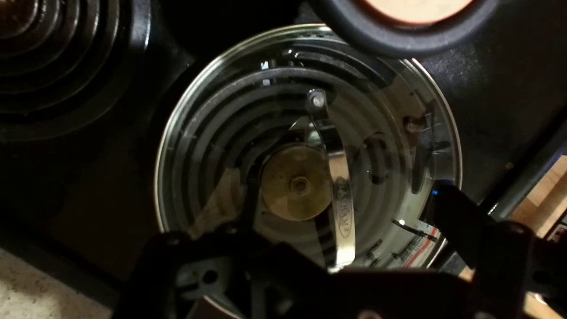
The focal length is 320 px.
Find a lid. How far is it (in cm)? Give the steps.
Location: (302, 130)
Opposite edges: (173, 111), (461, 178)
Apparent size = √((461 - 173)² + (178 - 111)²) = 296 px
Actual size ≈ 22.1 cm
Distance = focal length × actual size / apparent size = 320 × 22.1 / 296 = 23.9 cm
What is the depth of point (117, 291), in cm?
25.6
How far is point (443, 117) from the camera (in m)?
0.25
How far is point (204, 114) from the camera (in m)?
0.24
